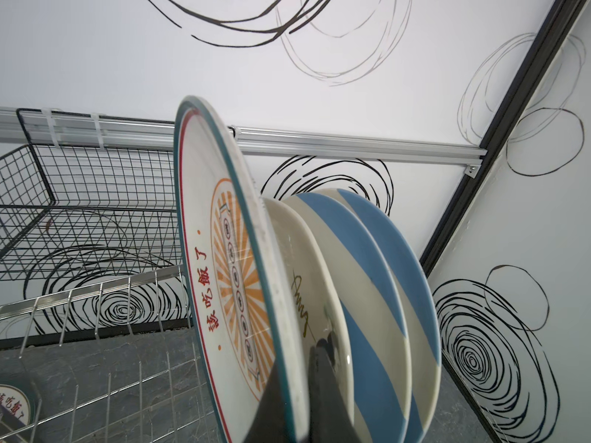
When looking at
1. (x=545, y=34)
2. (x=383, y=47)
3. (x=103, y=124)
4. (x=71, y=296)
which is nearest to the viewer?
(x=71, y=296)

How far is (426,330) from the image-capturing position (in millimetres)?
138

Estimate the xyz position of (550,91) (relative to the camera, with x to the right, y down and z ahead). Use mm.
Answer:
(458, -219, 435)

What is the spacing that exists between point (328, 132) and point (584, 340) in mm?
529

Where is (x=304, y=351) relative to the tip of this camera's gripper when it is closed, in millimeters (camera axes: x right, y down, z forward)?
(5, 24, 57)

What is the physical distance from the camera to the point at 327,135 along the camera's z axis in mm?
436

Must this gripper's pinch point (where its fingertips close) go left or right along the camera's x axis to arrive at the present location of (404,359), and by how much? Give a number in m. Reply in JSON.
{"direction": "right", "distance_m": 0.055}

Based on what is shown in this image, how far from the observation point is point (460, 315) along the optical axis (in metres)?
0.61

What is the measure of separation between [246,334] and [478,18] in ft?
1.80

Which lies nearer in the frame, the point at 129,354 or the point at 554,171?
the point at 554,171

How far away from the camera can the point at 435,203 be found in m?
0.60

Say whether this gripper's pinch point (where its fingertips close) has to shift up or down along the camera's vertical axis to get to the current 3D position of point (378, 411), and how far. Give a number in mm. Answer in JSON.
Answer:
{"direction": "down", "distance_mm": 49}

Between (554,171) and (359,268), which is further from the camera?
(554,171)

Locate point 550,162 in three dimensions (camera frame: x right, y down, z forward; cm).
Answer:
(45.8, -10.0, 43.5)

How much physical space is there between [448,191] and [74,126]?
0.70 m

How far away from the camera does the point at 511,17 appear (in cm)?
40.2

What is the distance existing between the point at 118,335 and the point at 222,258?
561 millimetres

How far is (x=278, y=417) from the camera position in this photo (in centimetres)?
6.1

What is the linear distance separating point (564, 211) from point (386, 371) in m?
0.51

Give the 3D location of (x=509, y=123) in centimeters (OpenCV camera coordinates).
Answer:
(42.8, -18.4, 48.5)

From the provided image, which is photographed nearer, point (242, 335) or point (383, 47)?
point (242, 335)

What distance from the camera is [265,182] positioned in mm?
476

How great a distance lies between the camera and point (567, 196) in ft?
1.35

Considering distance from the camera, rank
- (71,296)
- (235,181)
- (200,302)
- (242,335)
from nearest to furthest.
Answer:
(235,181) < (242,335) < (200,302) < (71,296)

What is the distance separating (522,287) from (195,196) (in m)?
0.61

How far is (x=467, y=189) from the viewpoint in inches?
22.05

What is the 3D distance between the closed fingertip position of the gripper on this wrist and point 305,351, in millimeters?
61
